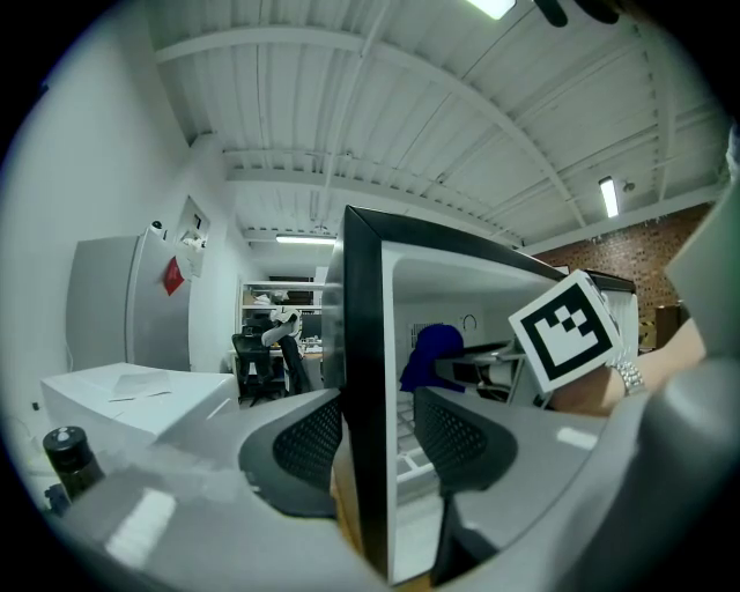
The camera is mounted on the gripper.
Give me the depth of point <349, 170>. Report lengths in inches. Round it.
That's 72 inches.
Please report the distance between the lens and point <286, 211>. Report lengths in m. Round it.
About 2.53 metres.
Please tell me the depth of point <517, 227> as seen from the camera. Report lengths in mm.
2828 millimetres, roughly.
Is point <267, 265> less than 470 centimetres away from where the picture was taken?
yes
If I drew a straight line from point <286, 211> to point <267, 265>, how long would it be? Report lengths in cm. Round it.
161 centimetres
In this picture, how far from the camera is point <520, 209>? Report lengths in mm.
Looks like 2285 millimetres.
